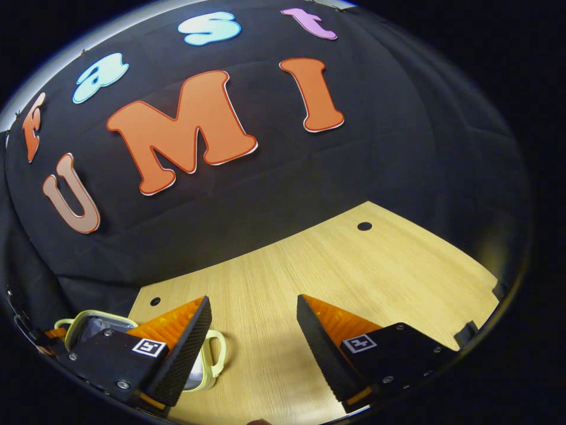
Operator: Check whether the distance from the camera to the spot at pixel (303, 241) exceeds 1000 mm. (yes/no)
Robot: No
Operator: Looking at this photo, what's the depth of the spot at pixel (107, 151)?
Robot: Close to 327 mm.
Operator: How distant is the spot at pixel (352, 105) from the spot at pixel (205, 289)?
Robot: ~871 mm
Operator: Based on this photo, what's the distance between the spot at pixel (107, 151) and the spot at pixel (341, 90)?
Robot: Around 749 mm.
